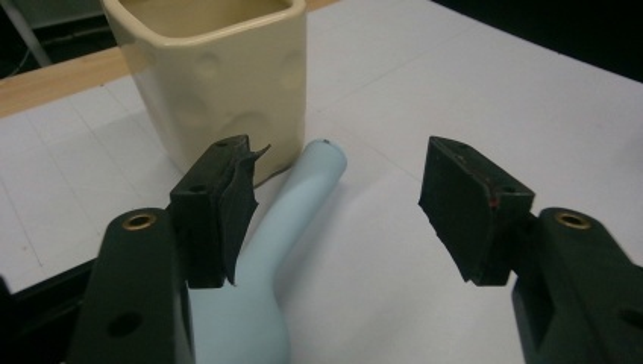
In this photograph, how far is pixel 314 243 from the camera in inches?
7.80

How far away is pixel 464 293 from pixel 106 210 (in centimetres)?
22.0

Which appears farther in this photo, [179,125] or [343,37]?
[343,37]

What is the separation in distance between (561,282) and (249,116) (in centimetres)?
14.9

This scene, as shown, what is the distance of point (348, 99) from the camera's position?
0.961 ft

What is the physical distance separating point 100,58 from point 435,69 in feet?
1.168

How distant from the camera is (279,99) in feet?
0.588

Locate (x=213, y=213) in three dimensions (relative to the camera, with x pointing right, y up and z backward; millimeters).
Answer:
(-25, -7, -75)

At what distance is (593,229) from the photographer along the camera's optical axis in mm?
69

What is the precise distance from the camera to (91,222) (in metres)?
0.200

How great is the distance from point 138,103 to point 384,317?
0.832ft

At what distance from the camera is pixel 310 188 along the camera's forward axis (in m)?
0.187

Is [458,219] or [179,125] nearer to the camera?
[458,219]

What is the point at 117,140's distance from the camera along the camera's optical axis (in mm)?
246

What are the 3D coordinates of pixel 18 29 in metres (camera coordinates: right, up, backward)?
(-1.073, 0.542, -1.162)

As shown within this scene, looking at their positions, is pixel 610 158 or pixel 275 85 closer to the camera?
pixel 275 85

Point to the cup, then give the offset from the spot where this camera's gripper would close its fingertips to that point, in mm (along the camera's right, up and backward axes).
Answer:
(219,75), offset (-50, 43, -38)

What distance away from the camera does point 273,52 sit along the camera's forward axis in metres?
0.158

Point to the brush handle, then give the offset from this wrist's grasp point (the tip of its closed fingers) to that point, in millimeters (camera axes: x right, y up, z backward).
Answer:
(293, 205), offset (-20, -17, -72)
